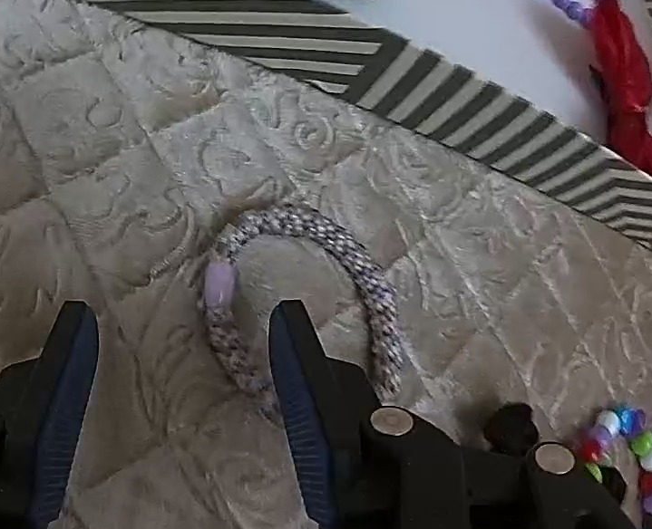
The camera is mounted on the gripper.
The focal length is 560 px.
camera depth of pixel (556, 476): 76 mm
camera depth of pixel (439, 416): 157 mm
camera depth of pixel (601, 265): 209 mm
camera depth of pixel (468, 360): 168 mm
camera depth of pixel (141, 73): 151 mm
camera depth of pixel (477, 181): 193 mm
